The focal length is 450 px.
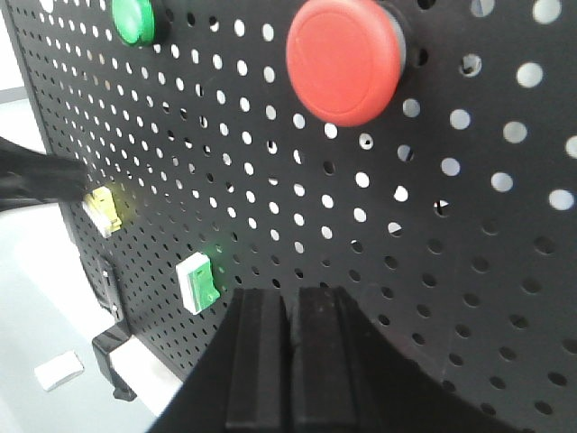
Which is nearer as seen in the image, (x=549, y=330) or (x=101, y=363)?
(x=549, y=330)

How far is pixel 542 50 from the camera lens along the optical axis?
0.125m

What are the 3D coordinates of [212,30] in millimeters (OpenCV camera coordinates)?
(-36, -81, 211)

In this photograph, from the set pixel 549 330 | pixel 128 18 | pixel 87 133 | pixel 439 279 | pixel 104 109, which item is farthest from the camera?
pixel 87 133

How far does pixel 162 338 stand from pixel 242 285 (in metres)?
0.175

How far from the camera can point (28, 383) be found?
131.6cm

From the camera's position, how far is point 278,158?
8.32 inches

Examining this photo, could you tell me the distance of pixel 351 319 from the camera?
0.094 metres

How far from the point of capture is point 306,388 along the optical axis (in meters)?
0.071

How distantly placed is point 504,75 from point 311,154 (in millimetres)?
85

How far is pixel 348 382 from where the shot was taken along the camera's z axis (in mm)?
73

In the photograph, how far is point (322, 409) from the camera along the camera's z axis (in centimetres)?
6.6

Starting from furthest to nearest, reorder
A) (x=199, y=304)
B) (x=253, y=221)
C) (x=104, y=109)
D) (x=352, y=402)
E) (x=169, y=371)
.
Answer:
(x=169, y=371) > (x=104, y=109) > (x=199, y=304) > (x=253, y=221) > (x=352, y=402)

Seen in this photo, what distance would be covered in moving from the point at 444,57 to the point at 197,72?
0.131 meters

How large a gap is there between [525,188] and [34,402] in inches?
59.98

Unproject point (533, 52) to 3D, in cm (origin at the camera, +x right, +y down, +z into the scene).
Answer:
(6.9, -4.2, 12.6)

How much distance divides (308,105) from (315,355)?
0.099m

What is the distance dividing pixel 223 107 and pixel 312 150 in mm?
59

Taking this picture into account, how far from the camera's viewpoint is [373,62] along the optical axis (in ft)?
0.444

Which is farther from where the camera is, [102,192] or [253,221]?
[102,192]

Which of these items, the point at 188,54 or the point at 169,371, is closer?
the point at 188,54

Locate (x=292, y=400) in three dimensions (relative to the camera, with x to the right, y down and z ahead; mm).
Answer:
(1, 31, 70)

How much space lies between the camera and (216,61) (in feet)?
0.709
